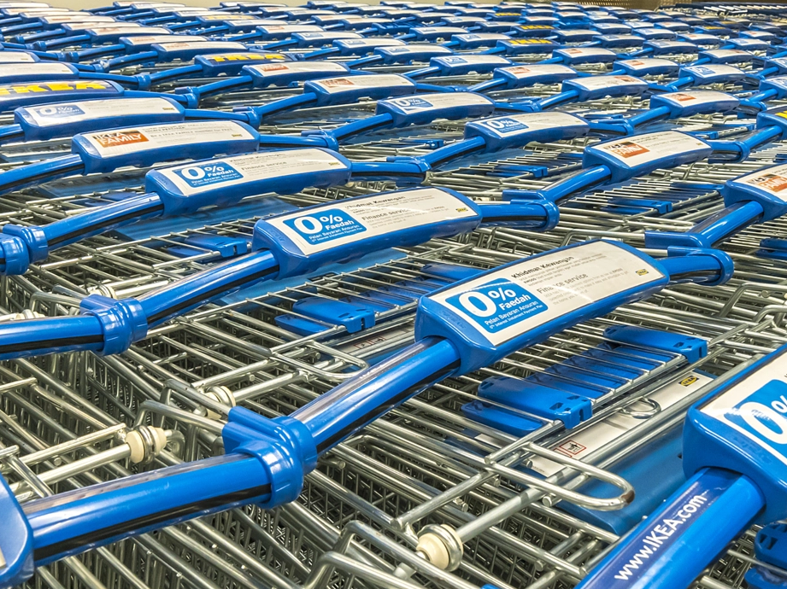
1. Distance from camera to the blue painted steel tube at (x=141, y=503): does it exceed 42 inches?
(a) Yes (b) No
(b) No
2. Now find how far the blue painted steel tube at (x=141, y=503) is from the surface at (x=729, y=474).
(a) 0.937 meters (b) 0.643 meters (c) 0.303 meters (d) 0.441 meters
(c) 0.303 meters
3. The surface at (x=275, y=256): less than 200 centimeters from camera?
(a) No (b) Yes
(b) Yes
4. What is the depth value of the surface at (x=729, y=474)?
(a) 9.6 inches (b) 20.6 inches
(b) 20.6 inches
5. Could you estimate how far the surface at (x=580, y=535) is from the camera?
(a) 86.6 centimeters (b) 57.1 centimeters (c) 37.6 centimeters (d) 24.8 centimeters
(b) 57.1 centimeters
